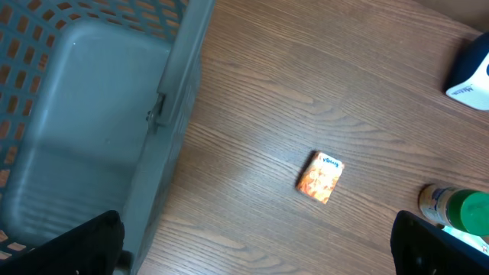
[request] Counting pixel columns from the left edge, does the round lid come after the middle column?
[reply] yes
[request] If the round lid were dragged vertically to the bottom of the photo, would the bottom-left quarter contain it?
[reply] no
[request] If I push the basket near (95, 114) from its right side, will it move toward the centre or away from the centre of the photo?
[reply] away from the centre
